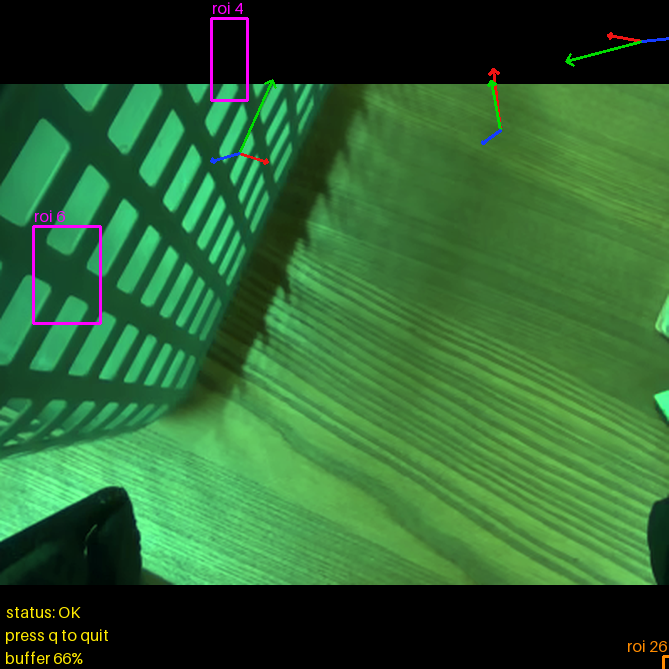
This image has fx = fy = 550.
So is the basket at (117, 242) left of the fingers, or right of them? Left.
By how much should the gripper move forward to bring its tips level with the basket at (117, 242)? Around 111 mm.
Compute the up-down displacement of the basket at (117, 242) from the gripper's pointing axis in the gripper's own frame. Up by 15 mm.
